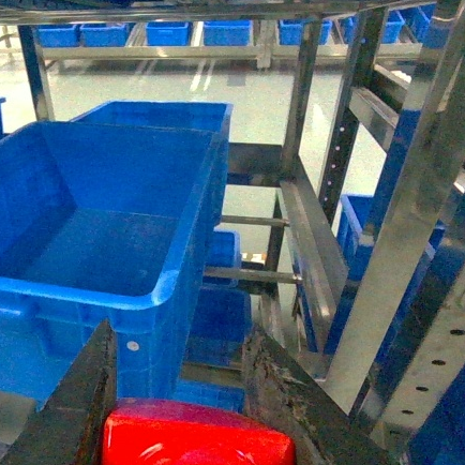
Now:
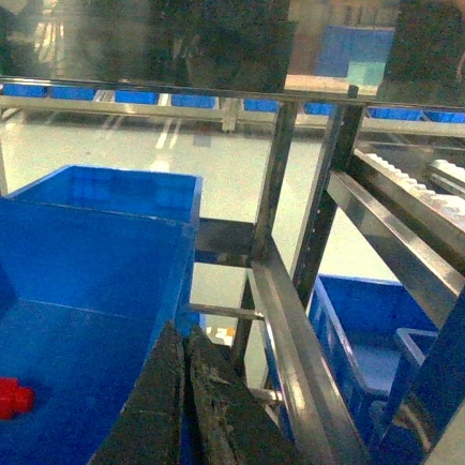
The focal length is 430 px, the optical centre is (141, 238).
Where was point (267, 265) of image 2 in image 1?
[294, 182]
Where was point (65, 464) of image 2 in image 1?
hidden
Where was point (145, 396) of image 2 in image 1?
on the gripper
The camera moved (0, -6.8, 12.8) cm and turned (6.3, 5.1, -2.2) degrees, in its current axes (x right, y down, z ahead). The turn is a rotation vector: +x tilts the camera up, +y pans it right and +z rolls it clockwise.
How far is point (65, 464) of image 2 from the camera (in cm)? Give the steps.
Match in image 1: hidden, so can't triangulate
Estimated depth ≈ 41.9 cm
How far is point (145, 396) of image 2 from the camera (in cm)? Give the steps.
Match in image 1: it moves with the camera, so can't triangulate
Estimated depth ≈ 7.4 cm
